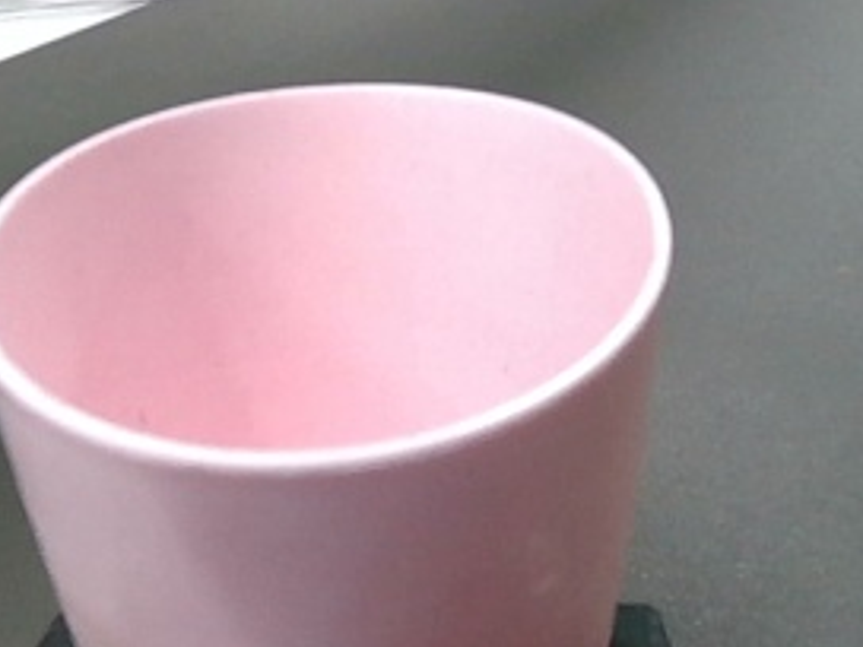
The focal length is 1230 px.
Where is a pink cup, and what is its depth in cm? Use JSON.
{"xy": [315, 347], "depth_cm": 15.9}
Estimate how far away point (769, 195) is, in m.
0.331
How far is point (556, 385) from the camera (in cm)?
10.3
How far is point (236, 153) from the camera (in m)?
0.147
